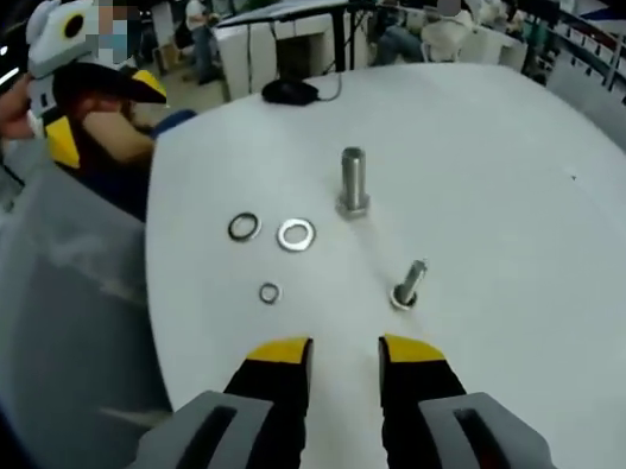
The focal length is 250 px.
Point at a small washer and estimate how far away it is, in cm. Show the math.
Pixel: (295, 222)
Opposite edges: (277, 235), (314, 235)
Apparent size = 314 - 277 = 37 px
True size ~ 3.5 cm
Distance from the camera = focal length * true size / apparent size = 250 * 3.5 / 37 = 23.6 cm
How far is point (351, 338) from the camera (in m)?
0.171
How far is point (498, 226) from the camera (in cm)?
22.7
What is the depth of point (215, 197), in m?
0.266
